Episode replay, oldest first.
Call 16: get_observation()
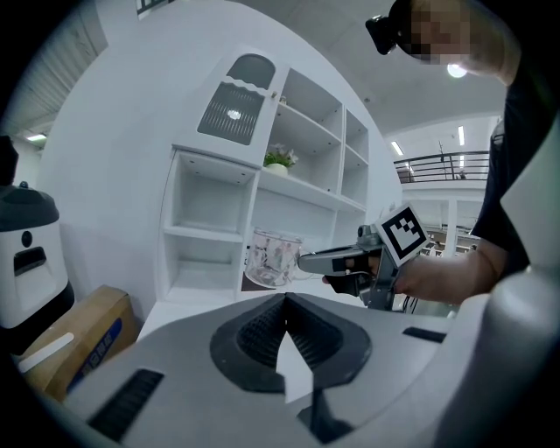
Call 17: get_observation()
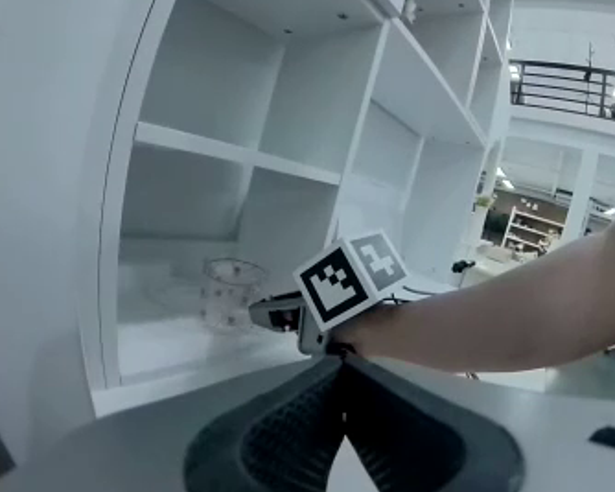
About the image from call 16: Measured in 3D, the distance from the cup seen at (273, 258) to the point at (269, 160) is 53.8 centimeters.
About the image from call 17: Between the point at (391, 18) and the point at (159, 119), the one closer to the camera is the point at (391, 18).
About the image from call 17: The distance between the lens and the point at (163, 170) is 43.3 centimeters.
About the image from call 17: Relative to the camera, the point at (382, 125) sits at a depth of 77.6 centimeters.
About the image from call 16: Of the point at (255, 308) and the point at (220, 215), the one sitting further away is the point at (220, 215).
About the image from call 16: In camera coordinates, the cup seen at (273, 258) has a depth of 19.2 centimeters.
